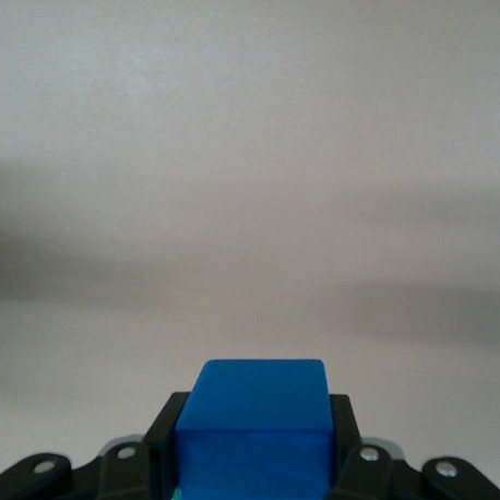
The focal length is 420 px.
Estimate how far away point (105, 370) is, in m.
0.47
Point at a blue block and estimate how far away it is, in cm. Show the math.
Position in the image: (256, 428)
Edges: (177, 442), (332, 442)
Span in pixels = 332 − 177 = 155 px
Physical span ≈ 4.7 cm
Distance from the camera = focal length × physical span / span in pixels = 420 × 4.7 / 155 = 12.7 cm
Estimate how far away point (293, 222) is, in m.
0.40
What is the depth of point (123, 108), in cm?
37.5
